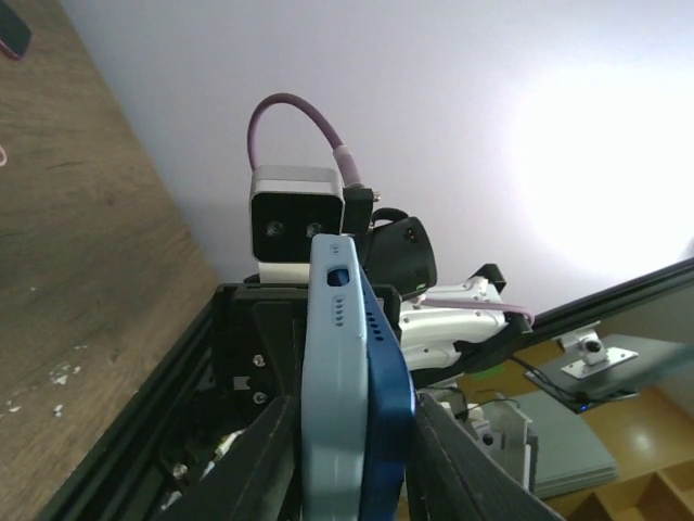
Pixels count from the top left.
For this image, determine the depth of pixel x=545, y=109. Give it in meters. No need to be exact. 0.71 metres.
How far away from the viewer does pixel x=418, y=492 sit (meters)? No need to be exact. 0.08 metres.
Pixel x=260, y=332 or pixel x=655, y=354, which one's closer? Pixel x=260, y=332.
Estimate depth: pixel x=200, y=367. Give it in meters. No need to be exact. 0.59 metres.
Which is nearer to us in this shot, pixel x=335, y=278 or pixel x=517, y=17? Pixel x=335, y=278.
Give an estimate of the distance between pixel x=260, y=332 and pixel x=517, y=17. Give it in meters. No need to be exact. 0.70 metres.
